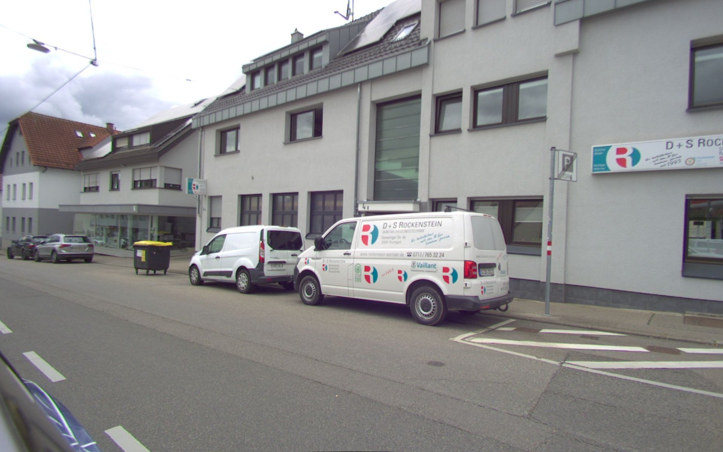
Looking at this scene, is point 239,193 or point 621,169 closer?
point 621,169

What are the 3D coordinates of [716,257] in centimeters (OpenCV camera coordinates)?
(716, 63, 746)

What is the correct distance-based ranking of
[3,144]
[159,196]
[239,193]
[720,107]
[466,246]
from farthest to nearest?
[3,144], [159,196], [239,193], [720,107], [466,246]

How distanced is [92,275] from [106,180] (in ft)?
54.4

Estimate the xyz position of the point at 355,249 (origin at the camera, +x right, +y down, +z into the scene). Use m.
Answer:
(-0.01, 0.48, 7.54)

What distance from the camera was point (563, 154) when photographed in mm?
8793

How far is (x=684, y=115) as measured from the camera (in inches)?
295

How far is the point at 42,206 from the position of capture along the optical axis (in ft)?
114

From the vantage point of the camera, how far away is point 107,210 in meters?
25.2

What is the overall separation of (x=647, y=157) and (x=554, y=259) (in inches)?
109

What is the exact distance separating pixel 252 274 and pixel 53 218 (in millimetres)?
36519

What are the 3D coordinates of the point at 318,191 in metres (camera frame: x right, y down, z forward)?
(-1.40, -1.20, 14.12)

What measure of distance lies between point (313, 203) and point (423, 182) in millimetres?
5054

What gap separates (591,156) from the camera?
846 centimetres

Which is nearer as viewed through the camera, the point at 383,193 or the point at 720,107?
the point at 720,107

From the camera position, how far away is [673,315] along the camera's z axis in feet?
24.7

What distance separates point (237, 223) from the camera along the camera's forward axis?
17656 millimetres

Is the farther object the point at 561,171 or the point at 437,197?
the point at 437,197

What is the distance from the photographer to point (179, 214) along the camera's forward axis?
24820 mm

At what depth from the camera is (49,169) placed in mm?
34628

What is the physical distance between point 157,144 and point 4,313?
20821 mm

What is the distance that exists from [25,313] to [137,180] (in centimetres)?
2094

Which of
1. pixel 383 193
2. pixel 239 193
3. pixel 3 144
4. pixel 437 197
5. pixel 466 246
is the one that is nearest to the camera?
pixel 466 246
